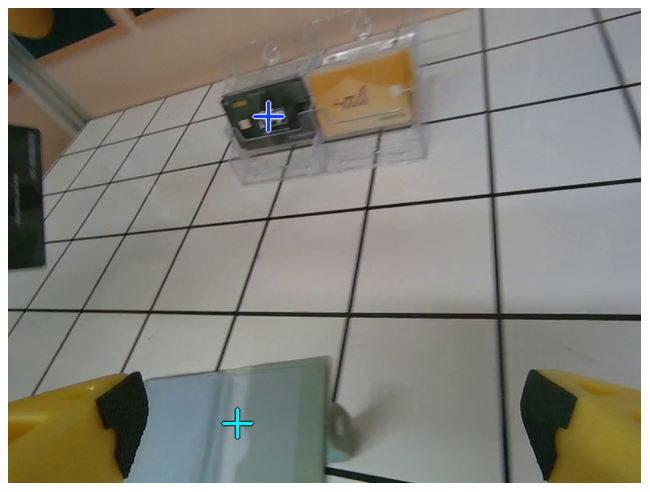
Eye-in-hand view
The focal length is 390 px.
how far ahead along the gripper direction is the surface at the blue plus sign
33.2 cm
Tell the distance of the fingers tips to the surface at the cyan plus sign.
19.5 cm
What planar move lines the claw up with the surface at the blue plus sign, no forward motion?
5.9 cm to the left / 1.9 cm up
